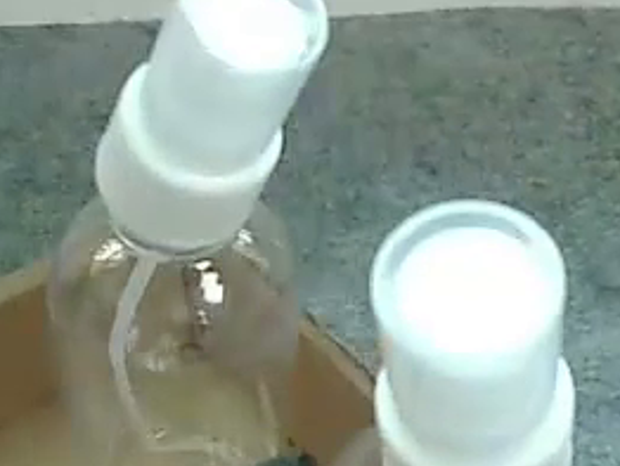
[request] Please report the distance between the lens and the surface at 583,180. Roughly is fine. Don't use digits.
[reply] thirty-two centimetres
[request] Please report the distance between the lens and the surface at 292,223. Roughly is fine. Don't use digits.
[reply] thirty centimetres
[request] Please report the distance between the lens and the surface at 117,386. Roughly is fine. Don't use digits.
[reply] seventeen centimetres
